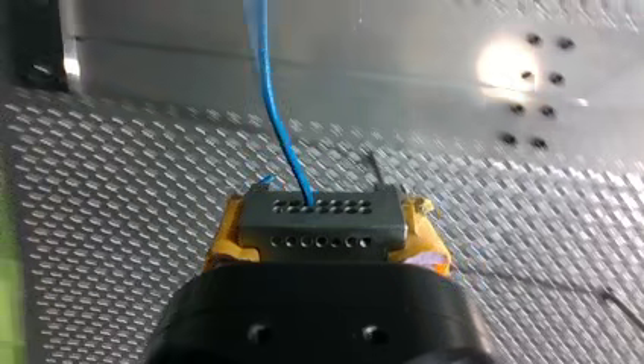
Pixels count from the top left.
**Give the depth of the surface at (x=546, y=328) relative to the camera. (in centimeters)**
53.8

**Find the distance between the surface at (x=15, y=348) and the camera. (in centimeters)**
57.7

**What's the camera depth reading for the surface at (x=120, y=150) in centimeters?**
47.9

